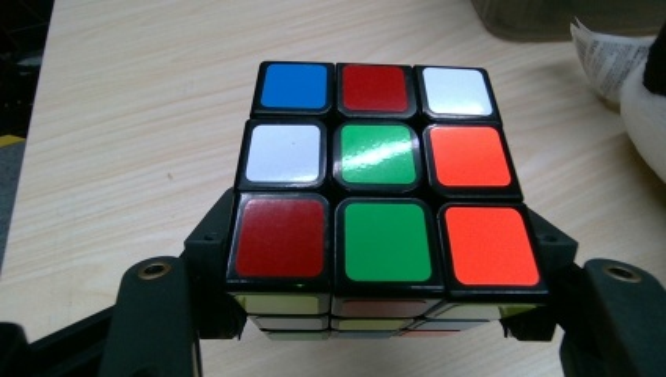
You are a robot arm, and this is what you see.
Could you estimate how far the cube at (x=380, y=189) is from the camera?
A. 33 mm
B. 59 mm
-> B
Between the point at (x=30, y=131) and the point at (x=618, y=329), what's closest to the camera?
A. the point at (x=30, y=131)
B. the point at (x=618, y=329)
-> B
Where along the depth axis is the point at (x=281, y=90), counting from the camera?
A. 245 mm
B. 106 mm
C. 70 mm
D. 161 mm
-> C
